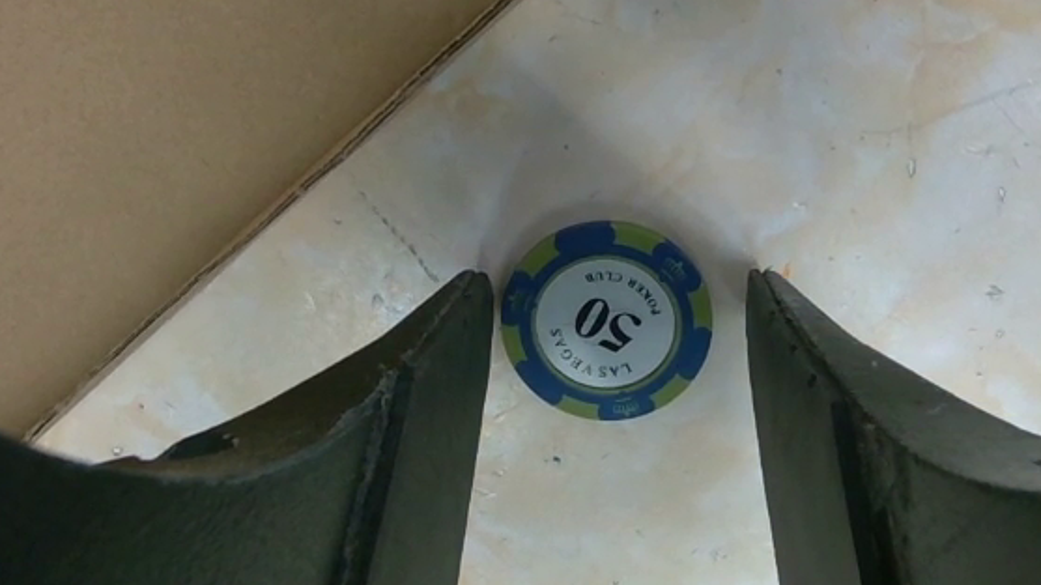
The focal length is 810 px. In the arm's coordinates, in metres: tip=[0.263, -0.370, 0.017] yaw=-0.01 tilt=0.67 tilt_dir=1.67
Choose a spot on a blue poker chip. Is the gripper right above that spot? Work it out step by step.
Blue poker chip: pixel (606, 309)
Spot straight below the gripper: (617, 290)
Offset right in the picture ≈ -0.003 m
Offset up in the picture ≈ -0.004 m
Picture right, in the arm's axes = (cos(yaw), sin(yaw)) = (cos(-0.01), sin(-0.01)) = (1.000, -0.010)
Picture up, in the arm's axes = (-sin(yaw), cos(yaw)) = (0.010, 1.000)
Move = offset right · picture right + offset up · picture up = -0.003 · (1.000, -0.010) + (-0.004) · (0.010, 1.000) = (-0.003, -0.004) m
New position = tip + move = (0.263, -0.370) + (-0.003, -0.004) = (0.260, -0.374) m
Distance to move = √((-0.003)² + (-0.004)²) = 0.005 m
Lined up (within 0.02 m)? 0.005 < 0.02, so yes
